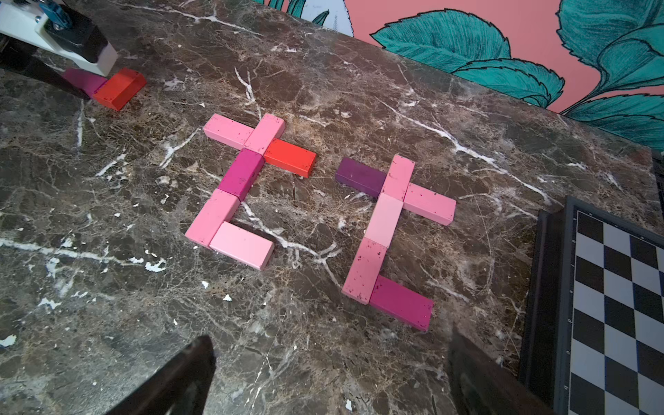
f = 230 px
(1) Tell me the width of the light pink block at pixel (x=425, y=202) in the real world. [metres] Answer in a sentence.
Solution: A grasp on the light pink block at pixel (x=425, y=202) requires a jaw opening of about 0.032 m.
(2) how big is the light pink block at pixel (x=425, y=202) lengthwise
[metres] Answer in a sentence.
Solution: The physical length of the light pink block at pixel (x=425, y=202) comes to roughly 0.060 m.
